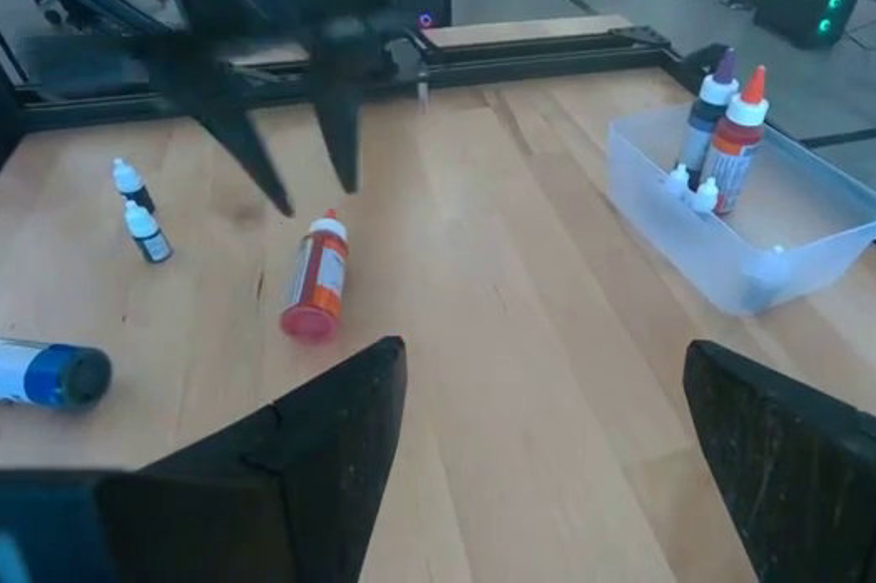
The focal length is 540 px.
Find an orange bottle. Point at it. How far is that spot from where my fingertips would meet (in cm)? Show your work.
Where the fingertips would meet: at (548, 371), depth ≈ 10.9 cm
Orange bottle: at (311, 281), depth ≈ 34.9 cm
Ahead = object depth - fingertip depth = 34.9 - 10.9 = 24.0 cm
Right of the fingertips ≈ -12.9 cm
Down from the fingertips ≈ -1.7 cm
Total distance = sqrt(ahead^2 + right^2 + down^2) = sqrt(24.0^2 + (-12.9)^2 + (-1.7)^2) = 27.3 cm
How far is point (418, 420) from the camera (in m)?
0.32
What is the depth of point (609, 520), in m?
0.28
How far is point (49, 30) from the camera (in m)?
0.21
